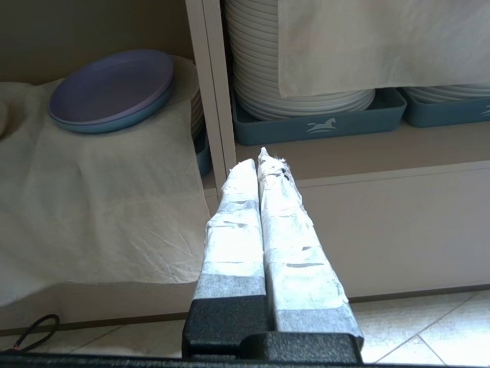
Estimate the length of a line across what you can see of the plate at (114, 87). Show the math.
Physical size ≈ 19.0 cm
Edges: (49, 112), (173, 65)
Apparent size = √((173 − 49)² + (112 − 65)²) = 133 px
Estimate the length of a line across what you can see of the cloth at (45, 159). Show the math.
Physical size ≈ 32.8 cm
Edges: (36, 86), (61, 282)
Apparent size = √((61 − 36)² + (282 − 86)²) = 198 px
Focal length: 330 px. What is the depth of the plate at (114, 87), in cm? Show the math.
Depth = focal length × physical size / apparent size = 330 × 19.0 / 133 = 47.1 cm
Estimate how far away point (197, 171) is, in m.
0.442
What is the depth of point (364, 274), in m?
0.605
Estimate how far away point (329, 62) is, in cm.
42.5
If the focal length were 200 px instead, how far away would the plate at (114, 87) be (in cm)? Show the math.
Depth = focal length × physical size / apparent size = 200 × 19.0 / 133 = 28.6 cm
